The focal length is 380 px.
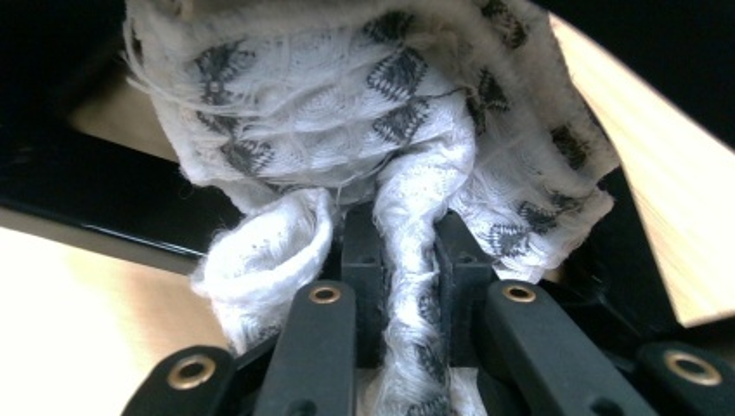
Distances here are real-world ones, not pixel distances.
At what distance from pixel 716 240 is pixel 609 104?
10.4 cm

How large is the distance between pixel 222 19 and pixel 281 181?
0.033m

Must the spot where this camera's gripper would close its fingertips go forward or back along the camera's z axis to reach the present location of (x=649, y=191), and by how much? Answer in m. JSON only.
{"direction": "forward", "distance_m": 0.099}

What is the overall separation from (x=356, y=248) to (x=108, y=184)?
81 mm

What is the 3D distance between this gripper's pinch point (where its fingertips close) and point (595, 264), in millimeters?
92

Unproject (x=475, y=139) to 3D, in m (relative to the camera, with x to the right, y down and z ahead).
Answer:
(0.026, -0.017, 0.091)

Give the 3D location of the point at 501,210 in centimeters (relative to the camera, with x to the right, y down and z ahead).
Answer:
(3.4, 0.1, 9.5)

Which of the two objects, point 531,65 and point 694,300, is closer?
point 531,65

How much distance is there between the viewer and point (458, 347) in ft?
0.245

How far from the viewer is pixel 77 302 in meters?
0.095

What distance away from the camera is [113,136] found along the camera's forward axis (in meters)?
0.125

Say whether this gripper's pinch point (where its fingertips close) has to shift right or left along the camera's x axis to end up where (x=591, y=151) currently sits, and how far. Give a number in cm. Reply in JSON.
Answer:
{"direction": "right", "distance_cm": 4.3}

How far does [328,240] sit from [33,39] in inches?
5.03

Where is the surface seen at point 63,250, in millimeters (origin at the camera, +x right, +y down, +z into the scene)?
(-81, 11, 100)

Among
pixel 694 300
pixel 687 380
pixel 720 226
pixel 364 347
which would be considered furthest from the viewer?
pixel 720 226

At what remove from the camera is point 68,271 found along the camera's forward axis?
0.098 meters

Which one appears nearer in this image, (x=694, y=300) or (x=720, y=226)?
(x=694, y=300)

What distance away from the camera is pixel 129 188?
0.361 ft

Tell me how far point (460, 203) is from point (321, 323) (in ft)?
0.164

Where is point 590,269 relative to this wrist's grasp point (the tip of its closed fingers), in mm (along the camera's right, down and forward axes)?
(80, 18, 37)

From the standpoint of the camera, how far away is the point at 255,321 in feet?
0.252

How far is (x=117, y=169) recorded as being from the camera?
0.368 feet

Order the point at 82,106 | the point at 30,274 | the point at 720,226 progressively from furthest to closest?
the point at 720,226, the point at 82,106, the point at 30,274

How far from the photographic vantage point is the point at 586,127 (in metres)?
0.085

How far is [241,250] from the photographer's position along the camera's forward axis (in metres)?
0.079

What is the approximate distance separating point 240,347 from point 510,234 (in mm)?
68

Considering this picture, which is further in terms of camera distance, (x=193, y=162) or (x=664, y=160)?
(x=664, y=160)
